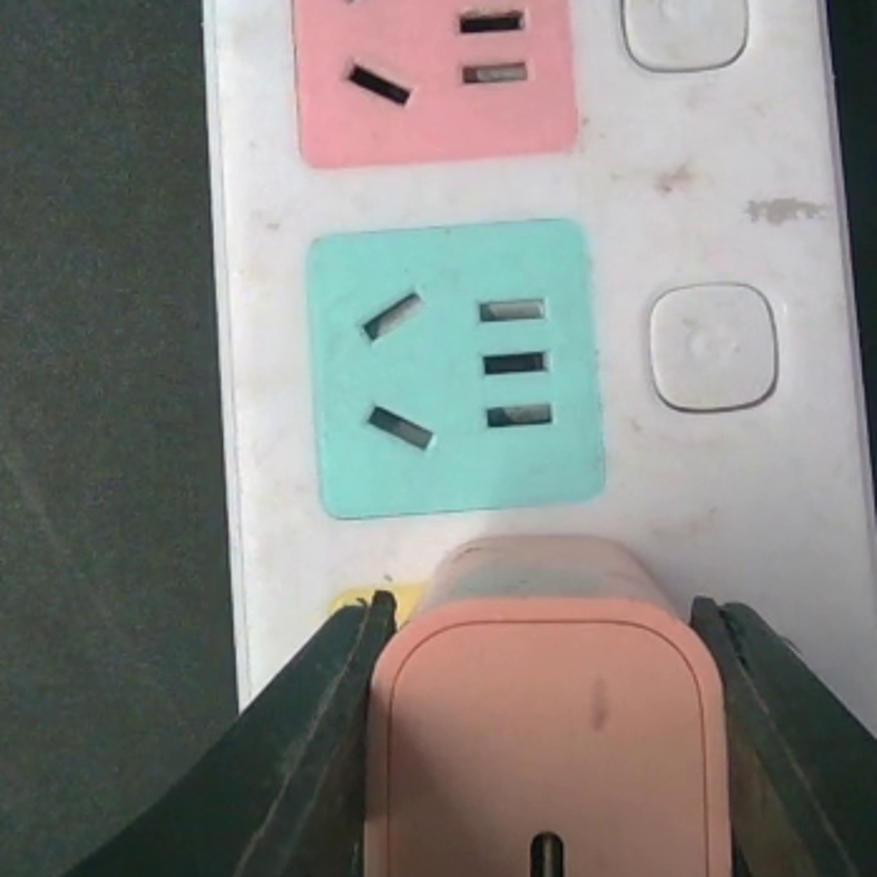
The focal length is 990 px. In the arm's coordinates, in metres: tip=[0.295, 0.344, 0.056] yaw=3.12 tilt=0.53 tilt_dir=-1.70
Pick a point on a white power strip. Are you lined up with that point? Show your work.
White power strip: pixel (579, 51)
Where the gripper would land: (543, 654)
Gap right in the image ≈ 0.006 m
Gap up in the image ≈ 0.067 m
Image right, in the arm's axes = (cos(yaw), sin(yaw)) = (cos(3.12), sin(3.12)) = (-1.000, 0.022)
Image up, in the arm's axes = (-sin(yaw), cos(yaw)) = (-0.022, -1.000)
Move = gap right × image right + gap up × image up = 0.006 × (-1.000, 0.022) + 0.067 × (-0.022, -1.000) = (-0.007, -0.067) m
Goal = tip + move = (0.295, 0.344) + (-0.007, -0.067) = (0.288, 0.277) m
Distance to move = √((-0.007)² + (-0.067)²) = 0.067 m
Lined up (within 0.02 m)? 0.067 ≥ 0.02, so no
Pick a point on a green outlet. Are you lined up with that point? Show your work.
Green outlet: pixel (456, 353)
Where the gripper would land: (543, 654)
Gap right in the image ≈ -0.010 m
Gap up in the image ≈ 0.030 m
Image right, in the arm's axes = (cos(yaw), sin(yaw)) = (cos(3.12), sin(3.12)) = (-1.000, 0.022)
Image up, in the arm's axes = (-sin(yaw), cos(yaw)) = (-0.022, -1.000)
Move = gap right × image right + gap up × image up = -0.010 × (-1.000, 0.022) + 0.030 × (-0.022, -1.000) = (0.009, -0.030) m
Goal = tip + move = (0.295, 0.344) + (0.009, -0.030) = (0.304, 0.314) m
Distance to move = √(0.009² + (-0.030)²) = 0.031 m
Lined up (within 0.02 m)? 0.031 ≥ 0.02, so no
